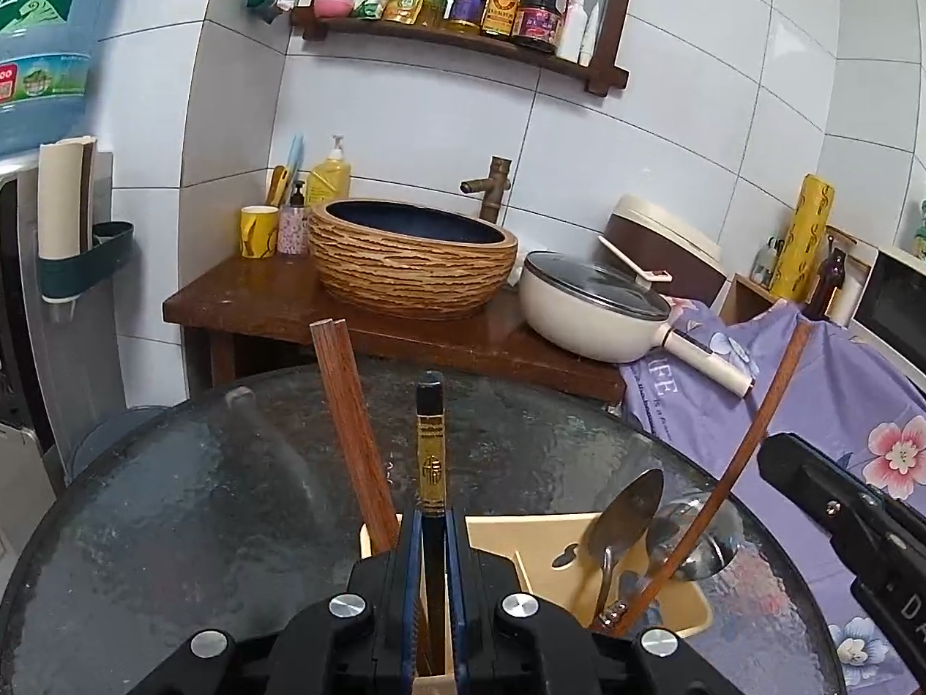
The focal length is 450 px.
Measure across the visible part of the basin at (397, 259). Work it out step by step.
True span ≈ 33.5 cm
Edges: (309, 242), (505, 279)
Span in pixels = sqrt((505 - 309)^2 + (279 - 242)^2) = 199 px
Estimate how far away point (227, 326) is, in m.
0.667
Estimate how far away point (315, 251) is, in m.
0.717
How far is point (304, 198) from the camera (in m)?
0.919
